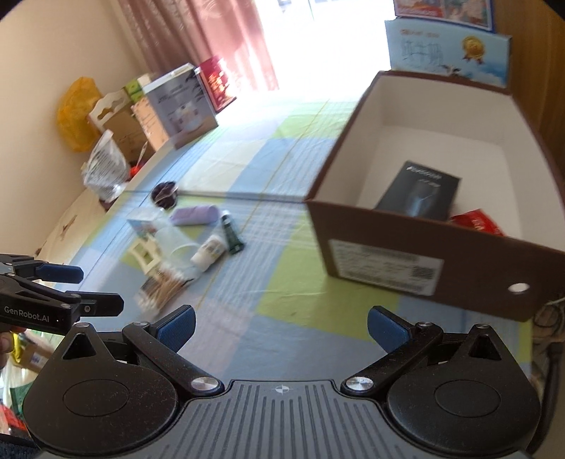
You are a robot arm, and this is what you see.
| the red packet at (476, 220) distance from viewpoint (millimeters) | 244 |
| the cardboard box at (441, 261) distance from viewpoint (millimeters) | 180 |
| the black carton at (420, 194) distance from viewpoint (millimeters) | 265 |
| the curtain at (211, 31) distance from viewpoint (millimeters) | 1220 |
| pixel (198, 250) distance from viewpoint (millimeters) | 335 |
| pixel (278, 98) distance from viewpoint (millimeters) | 648 |
